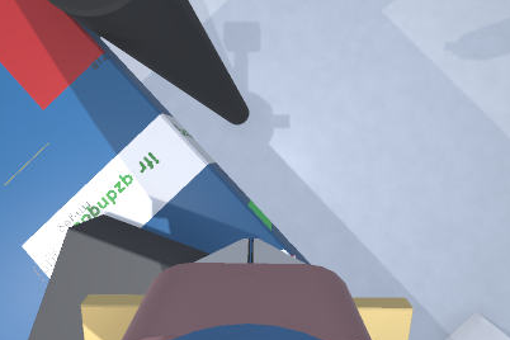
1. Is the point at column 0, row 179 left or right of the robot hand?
left
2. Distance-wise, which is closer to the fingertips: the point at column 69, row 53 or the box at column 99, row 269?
the box
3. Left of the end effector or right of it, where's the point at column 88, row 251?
left
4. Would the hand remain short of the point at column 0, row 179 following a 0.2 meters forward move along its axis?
no
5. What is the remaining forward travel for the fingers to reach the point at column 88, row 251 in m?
0.023 meters
